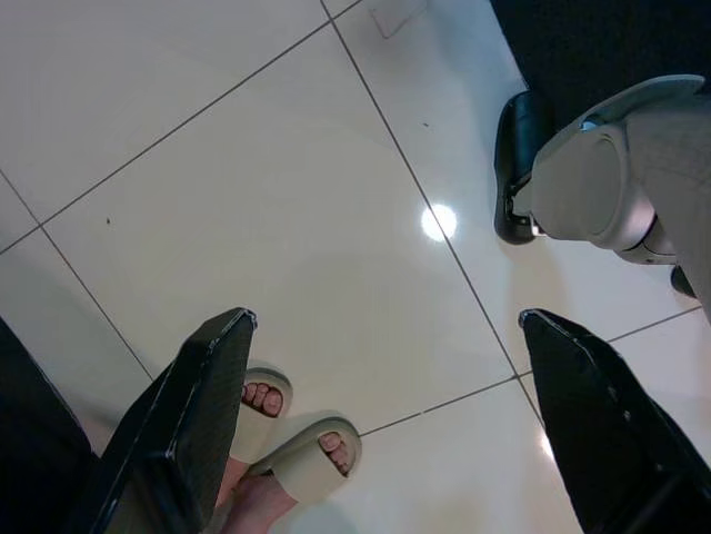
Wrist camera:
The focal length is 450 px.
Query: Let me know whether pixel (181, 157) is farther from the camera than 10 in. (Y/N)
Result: Y
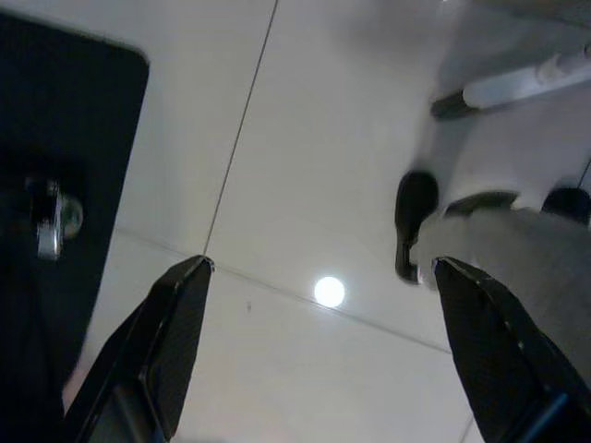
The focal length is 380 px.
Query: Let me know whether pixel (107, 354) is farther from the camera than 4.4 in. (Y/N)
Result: N
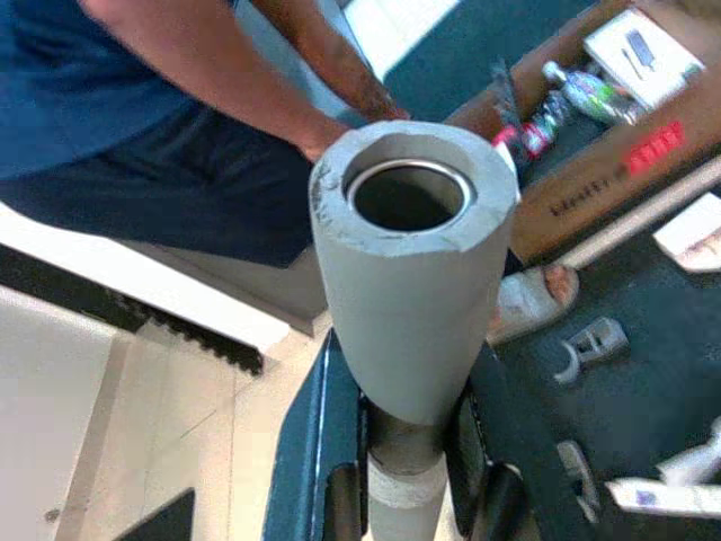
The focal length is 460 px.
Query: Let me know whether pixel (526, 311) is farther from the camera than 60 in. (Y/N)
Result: N
